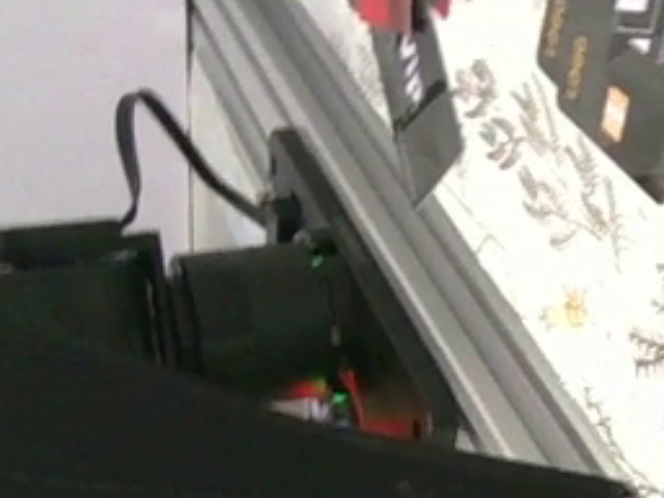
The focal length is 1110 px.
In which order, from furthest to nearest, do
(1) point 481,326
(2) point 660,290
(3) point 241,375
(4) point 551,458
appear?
(3) point 241,375 > (1) point 481,326 > (4) point 551,458 > (2) point 660,290

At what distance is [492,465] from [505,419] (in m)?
0.240

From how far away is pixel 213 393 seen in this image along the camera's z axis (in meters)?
0.098

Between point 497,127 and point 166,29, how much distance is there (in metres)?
0.423

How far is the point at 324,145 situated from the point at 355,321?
0.088 meters

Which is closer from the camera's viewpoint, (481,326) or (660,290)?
(660,290)

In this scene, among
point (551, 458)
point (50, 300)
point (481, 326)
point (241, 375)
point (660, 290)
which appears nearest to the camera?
point (660, 290)

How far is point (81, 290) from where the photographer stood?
0.380 metres

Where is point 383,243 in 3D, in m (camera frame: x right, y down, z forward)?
(0.020, -0.002, 0.418)

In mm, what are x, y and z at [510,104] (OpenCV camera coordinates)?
(50, -40, 308)

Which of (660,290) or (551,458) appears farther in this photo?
(551,458)

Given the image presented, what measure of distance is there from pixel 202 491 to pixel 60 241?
0.311 m

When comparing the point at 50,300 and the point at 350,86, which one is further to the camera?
the point at 350,86

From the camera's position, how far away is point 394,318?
0.396 meters

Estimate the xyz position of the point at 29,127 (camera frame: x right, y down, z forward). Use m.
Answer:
(-0.174, -0.070, 0.712)

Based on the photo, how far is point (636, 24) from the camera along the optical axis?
0.786ft

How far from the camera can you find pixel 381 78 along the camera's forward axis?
15.98 inches

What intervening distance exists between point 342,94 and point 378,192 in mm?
50

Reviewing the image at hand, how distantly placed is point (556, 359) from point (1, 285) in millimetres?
184

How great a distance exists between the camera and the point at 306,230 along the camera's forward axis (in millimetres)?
477

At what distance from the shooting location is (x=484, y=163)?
32.8 cm

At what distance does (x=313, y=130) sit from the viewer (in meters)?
0.488

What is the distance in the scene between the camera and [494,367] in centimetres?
33.8
